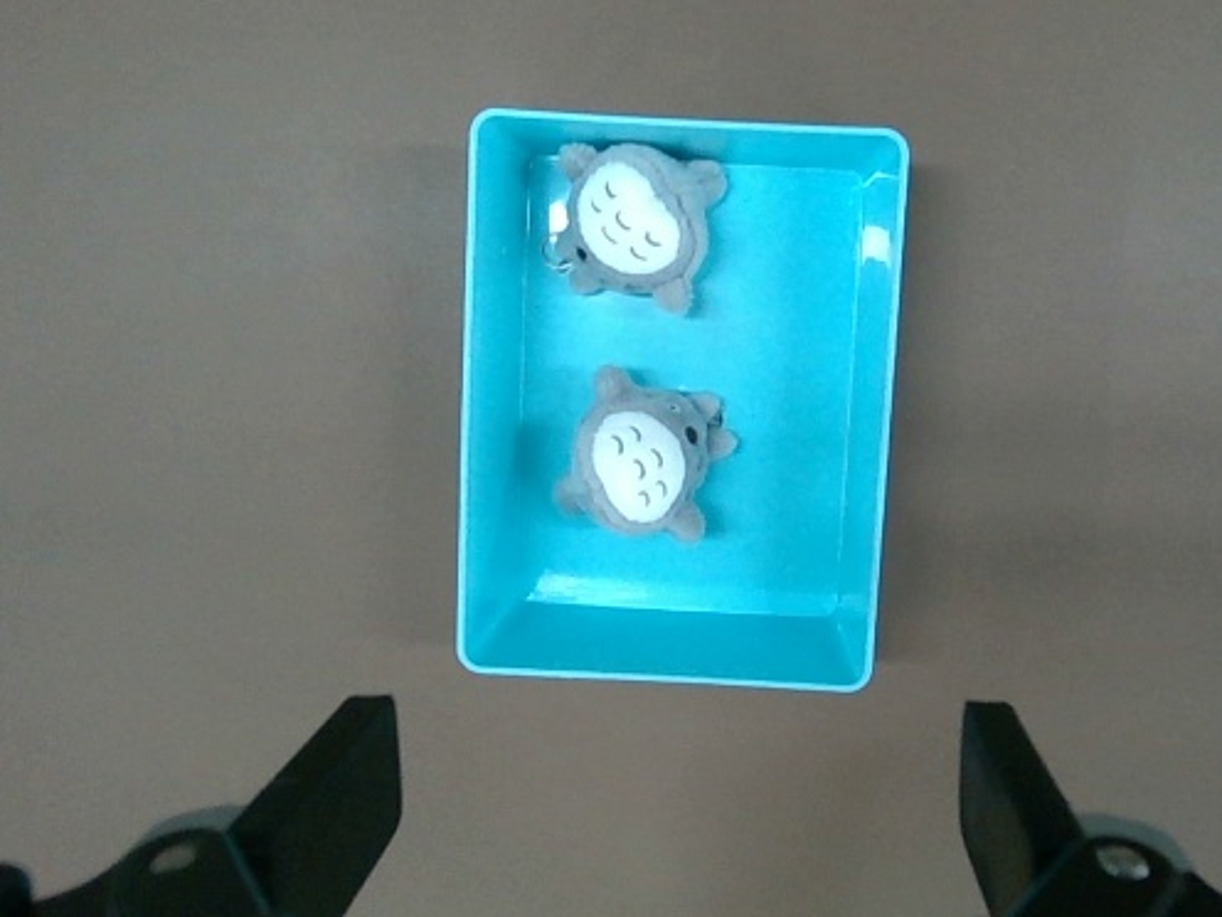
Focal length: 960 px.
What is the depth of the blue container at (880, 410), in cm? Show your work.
Physical size ≈ 32.4 cm
Opposite edges: (662, 681), (691, 122)
Size in the image = √((691 - 662)² + (681 - 122)²) = 560 px
Distance = focal length × physical size / size in the image = 960 × 32.4 / 560 = 55.5 cm
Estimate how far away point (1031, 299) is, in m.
0.64
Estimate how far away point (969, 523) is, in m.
0.65
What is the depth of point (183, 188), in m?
0.62
